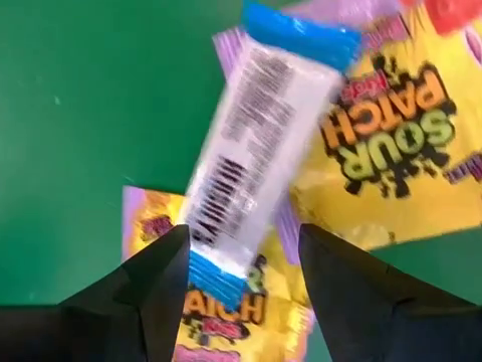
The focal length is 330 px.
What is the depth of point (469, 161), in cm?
9.8
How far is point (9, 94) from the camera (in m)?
0.12
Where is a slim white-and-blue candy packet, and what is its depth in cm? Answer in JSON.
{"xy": [298, 53], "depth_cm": 8.8}
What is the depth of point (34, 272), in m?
0.14
